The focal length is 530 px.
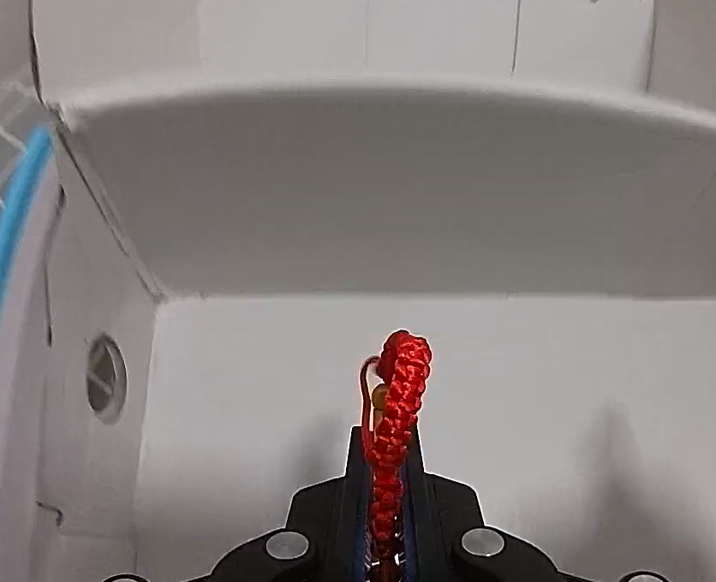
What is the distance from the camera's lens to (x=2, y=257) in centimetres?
11.6

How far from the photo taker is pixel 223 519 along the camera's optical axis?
194mm

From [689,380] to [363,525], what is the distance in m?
0.223

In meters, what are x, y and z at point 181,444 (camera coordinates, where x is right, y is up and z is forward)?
(-0.075, -0.064, 0.209)

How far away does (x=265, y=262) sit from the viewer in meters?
0.220

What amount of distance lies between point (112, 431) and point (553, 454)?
0.603ft

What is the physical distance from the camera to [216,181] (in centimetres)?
17.5

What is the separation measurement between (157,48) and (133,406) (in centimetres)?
17.7

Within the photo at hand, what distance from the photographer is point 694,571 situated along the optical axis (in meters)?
0.179

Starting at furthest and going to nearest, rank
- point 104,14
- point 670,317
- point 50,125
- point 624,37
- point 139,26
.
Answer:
1. point 624,37
2. point 670,317
3. point 139,26
4. point 104,14
5. point 50,125

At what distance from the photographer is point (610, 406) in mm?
221

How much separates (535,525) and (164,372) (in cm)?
17.5

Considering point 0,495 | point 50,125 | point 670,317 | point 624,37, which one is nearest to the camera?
point 0,495

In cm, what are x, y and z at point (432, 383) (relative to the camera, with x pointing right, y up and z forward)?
(3.3, -4.0, 22.5)

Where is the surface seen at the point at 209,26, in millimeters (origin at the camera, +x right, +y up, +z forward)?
(-106, 187, 329)

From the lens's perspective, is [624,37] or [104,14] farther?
[624,37]

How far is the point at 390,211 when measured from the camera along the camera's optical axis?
7.61 inches

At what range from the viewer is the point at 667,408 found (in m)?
0.220

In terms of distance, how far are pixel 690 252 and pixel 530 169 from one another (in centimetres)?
10.7

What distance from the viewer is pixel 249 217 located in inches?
7.61

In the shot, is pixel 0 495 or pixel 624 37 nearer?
pixel 0 495

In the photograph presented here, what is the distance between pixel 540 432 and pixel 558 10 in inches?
12.04
